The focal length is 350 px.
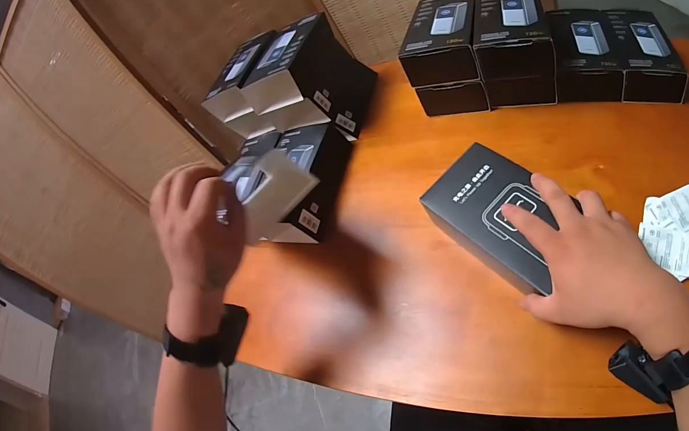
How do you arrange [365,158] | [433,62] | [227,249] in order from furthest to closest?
[365,158], [433,62], [227,249]

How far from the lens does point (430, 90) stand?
0.480 metres

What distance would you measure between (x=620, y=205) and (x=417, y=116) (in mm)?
338

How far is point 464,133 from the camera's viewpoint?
47.9cm

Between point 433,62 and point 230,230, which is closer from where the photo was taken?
point 230,230

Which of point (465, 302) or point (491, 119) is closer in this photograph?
point (465, 302)

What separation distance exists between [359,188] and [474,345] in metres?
0.279

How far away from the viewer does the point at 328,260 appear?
1.592 ft

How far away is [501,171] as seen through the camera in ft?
1.145

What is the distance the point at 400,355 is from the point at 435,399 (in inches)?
2.61

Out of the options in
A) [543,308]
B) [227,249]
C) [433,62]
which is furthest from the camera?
[433,62]

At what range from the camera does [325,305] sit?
1.490 ft

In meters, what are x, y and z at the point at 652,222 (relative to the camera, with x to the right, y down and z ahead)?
(0.332, 0.006, 0.275)

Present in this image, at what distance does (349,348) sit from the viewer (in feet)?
1.343

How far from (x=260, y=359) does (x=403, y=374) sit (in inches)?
8.29

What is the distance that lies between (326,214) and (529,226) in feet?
1.007

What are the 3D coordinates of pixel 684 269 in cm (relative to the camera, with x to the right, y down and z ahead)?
(34.2, 5.6, 23.0)

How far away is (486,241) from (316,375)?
268 mm

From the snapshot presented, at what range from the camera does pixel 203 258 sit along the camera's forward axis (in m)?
0.303

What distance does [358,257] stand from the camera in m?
0.466

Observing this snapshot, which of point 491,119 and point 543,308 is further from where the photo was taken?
point 491,119

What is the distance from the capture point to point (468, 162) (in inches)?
14.70

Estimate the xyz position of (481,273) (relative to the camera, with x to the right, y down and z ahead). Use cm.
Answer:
(15.3, 6.6, 37.0)
